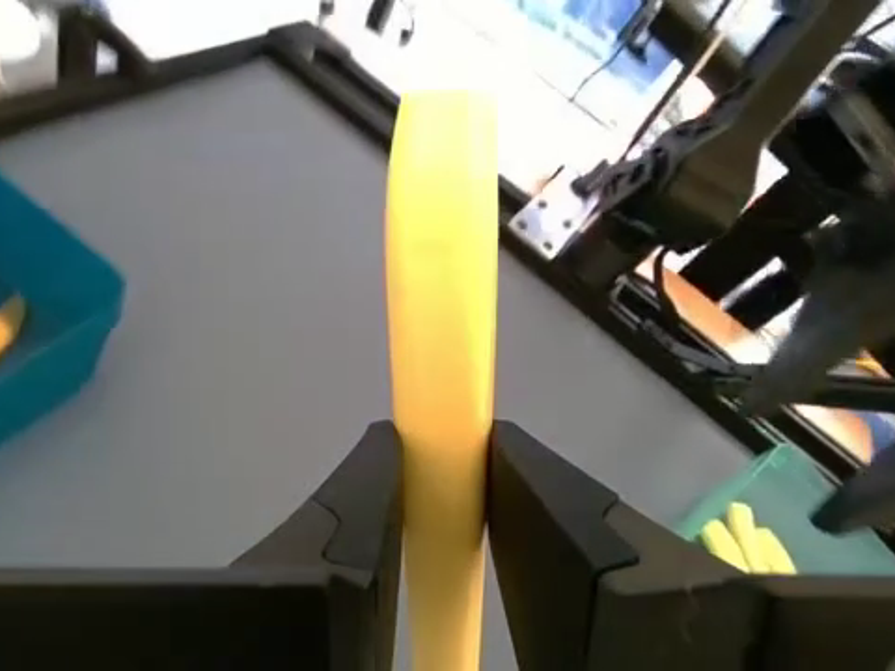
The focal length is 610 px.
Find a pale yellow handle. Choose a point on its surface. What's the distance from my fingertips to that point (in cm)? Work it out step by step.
Where the fingertips would meet: at (439, 447), depth ≈ 11.0 cm
Pale yellow handle: at (442, 178), depth ≈ 8.5 cm
Ahead = object depth - fingertip depth = 8.5 - 11.0 = -2.5 cm
Right of the fingertips ≈ -0.2 cm
Down from the fingertips ≈ -4.2 cm
Distance = √(ahead² + right² + down²) = √((-2.5)² + (-0.2)² + (-4.2)²) = 4.9 cm
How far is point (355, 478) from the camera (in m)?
0.081
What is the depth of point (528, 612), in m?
0.077
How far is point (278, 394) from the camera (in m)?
0.374
